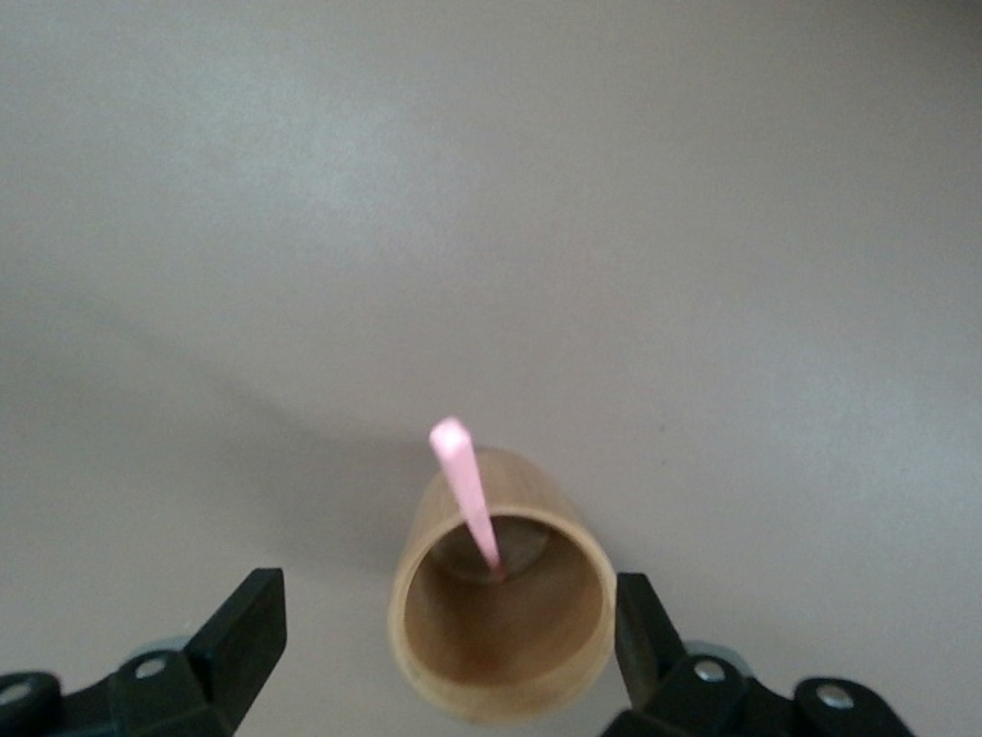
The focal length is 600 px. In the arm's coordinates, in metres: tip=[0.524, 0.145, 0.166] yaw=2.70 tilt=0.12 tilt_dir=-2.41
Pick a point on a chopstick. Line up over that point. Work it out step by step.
Chopstick: at (470, 498)
Going straight down, the gripper lands at: (457, 537)
Gap right in the picture ≈ 0.005 m
Gap up in the picture ≈ 0.024 m
Picture right, in the arm's axes = (cos(yaw), sin(yaw)) = (cos(2.70), sin(2.70)) = (-0.904, 0.427)
Picture up, in the arm's axes = (-sin(yaw), cos(yaw)) = (-0.427, -0.904)
Move = gap right × picture right + gap up × picture up = 0.005 × (-0.904, 0.427) + 0.024 × (-0.427, -0.904) = (-0.015, -0.020) m
Goal = tip + move = (0.524, 0.145) + (-0.015, -0.020) = (0.509, 0.125) m
Length of the move = √((-0.015)² + (-0.020)²) = 0.025 m
Lined up before the move (within 0.02 m)? 0.025 ≥ 0.02, so no
